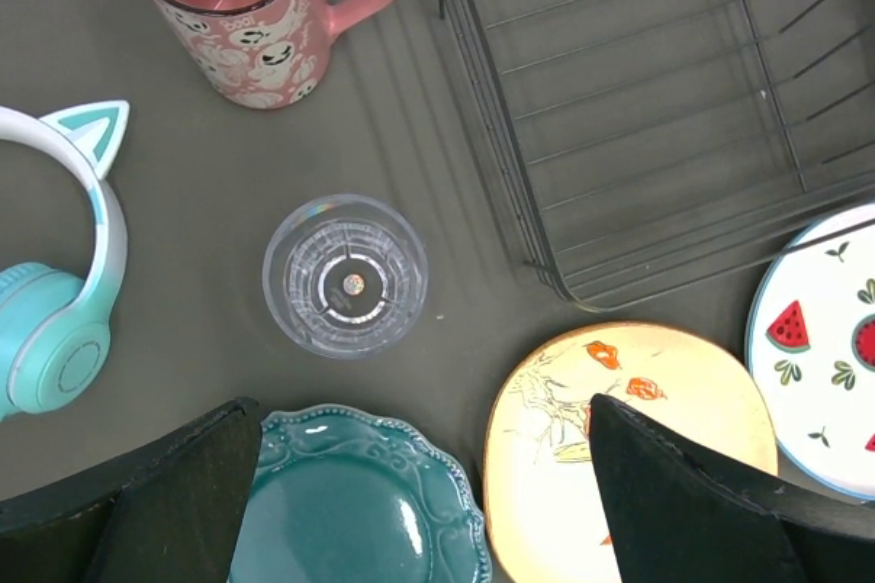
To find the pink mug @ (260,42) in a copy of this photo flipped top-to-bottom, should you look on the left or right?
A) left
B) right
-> A
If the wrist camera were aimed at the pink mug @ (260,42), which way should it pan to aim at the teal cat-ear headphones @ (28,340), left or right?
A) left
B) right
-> A
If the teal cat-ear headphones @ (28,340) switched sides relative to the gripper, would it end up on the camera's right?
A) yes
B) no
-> A
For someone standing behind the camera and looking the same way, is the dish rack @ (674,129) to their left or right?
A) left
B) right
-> B
